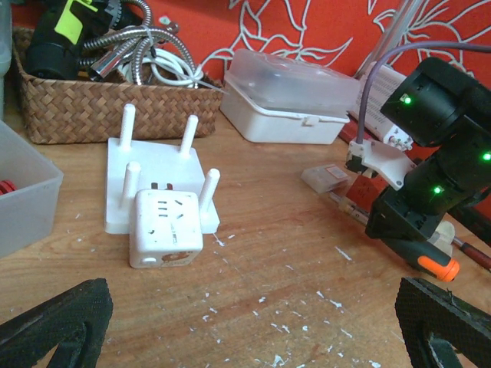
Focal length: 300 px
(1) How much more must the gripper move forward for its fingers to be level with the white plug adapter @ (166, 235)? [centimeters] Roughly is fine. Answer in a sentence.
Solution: In the pointing direction, the distance still to close between the jaws and the white plug adapter @ (166, 235) is 14 cm.
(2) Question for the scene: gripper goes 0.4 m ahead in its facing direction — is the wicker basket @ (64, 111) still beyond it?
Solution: No.
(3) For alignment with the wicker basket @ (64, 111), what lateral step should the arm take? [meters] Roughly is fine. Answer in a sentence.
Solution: Seen from the wrist camera, the wicker basket @ (64, 111) is offset from the fingertips by 0.22 m left.
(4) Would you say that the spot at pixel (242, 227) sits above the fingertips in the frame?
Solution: Yes.
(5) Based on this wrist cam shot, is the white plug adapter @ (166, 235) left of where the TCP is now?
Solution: Yes.
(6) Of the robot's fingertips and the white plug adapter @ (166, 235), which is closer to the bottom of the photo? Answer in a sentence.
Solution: The robot's fingertips are nearer the bottom of the photo than the white plug adapter @ (166, 235).
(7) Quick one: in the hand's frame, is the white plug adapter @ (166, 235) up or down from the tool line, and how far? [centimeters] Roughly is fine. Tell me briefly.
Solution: Move 7 cm down.
